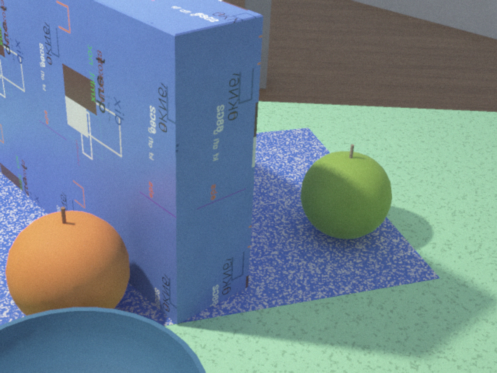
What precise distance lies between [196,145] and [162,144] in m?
0.018

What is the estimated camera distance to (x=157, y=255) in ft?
1.397

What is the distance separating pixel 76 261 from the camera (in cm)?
39.2

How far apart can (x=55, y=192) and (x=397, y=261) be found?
0.251 metres

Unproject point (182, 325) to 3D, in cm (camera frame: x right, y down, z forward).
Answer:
(-4.1, 8.5, 43.6)

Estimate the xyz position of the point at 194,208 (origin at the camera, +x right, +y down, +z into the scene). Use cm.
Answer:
(-3.1, 1.3, 40.3)

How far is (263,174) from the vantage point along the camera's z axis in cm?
60.5

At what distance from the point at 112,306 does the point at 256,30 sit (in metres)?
0.179

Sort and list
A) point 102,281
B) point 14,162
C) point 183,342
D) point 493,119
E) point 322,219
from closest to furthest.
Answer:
point 183,342 → point 102,281 → point 322,219 → point 14,162 → point 493,119

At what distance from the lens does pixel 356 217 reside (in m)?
0.492

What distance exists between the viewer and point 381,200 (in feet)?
1.627

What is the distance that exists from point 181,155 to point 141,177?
0.043 m

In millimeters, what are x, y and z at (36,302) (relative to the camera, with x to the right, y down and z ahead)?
(-118, 65, 394)

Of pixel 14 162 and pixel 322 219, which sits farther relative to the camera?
pixel 14 162

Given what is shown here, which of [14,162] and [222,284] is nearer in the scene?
[222,284]

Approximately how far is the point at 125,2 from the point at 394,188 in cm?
30.0

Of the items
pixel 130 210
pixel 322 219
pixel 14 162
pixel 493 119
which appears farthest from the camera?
pixel 493 119

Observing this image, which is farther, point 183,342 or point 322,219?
point 322,219

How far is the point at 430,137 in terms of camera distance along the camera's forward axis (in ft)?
2.240

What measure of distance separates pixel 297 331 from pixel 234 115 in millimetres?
140

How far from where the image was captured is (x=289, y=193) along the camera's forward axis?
0.580m

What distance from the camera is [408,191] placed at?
59.1cm

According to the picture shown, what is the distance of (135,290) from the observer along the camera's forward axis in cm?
46.3
